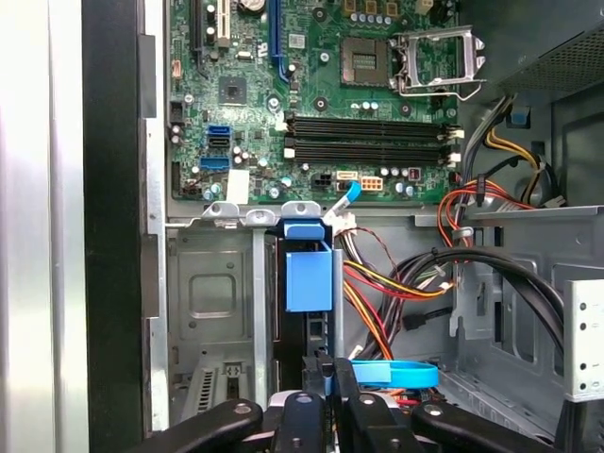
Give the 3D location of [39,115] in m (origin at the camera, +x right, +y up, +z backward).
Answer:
(-0.205, 0.090, -0.287)

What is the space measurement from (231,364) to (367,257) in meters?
0.146

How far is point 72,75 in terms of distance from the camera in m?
0.291

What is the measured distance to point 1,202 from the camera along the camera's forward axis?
0.929ft

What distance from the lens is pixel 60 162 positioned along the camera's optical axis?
29.1cm

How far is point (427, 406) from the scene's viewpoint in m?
0.105

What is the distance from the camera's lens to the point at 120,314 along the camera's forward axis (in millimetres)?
136

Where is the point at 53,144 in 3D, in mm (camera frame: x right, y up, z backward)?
(-195, 68, -290)

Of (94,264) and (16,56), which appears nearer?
(94,264)

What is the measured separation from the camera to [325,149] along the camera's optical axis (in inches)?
11.93

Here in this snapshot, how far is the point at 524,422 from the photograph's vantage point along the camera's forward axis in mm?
238

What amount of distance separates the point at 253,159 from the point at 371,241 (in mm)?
124

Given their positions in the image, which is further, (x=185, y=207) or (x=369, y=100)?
(x=369, y=100)

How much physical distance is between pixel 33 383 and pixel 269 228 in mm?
259

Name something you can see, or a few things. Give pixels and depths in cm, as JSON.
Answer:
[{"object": "metal drive cage", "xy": [212, 302], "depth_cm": 30.9}, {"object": "disk", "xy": [310, 272], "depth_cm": 16.6}]

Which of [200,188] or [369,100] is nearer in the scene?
[200,188]

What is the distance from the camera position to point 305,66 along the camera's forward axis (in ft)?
1.009

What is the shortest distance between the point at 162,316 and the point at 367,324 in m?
0.153
